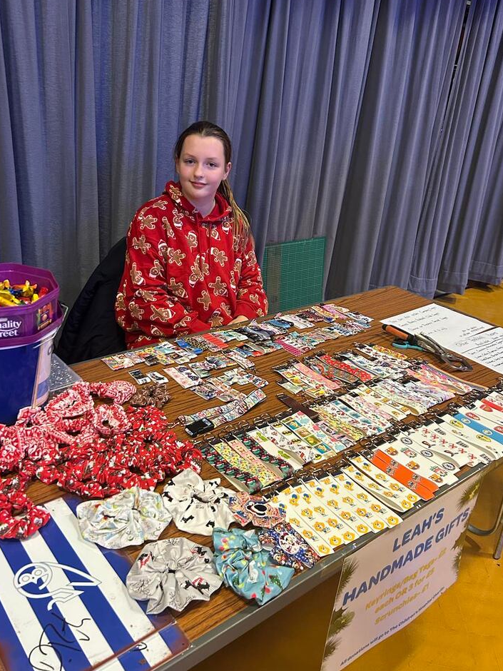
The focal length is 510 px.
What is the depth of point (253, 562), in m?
0.730
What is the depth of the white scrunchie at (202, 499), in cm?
83.5
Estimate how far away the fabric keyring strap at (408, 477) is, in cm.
96.5
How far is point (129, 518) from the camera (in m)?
0.789
